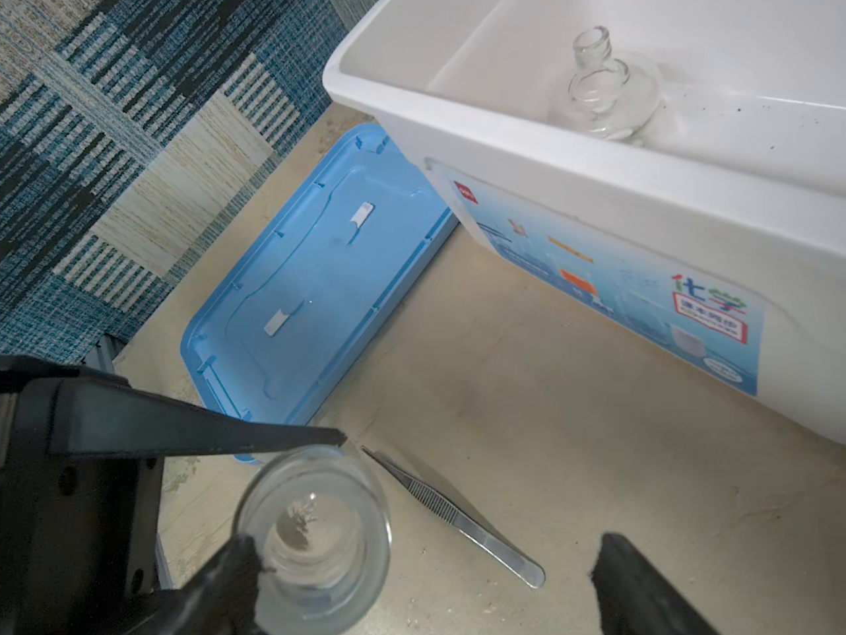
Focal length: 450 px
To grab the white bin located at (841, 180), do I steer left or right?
right
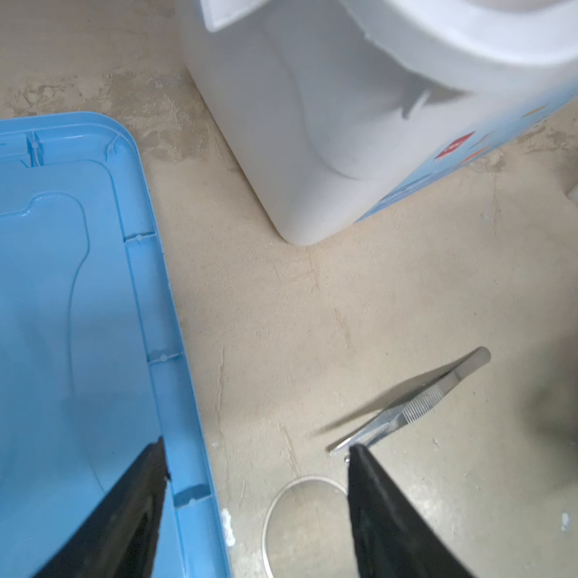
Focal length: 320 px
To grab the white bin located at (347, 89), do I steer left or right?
right
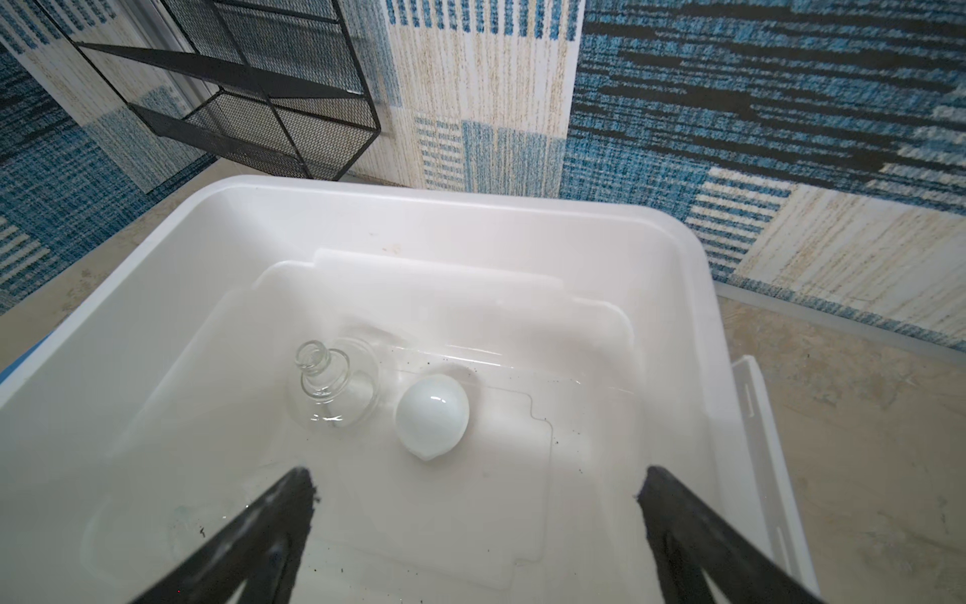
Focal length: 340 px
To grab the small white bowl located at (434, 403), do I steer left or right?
left
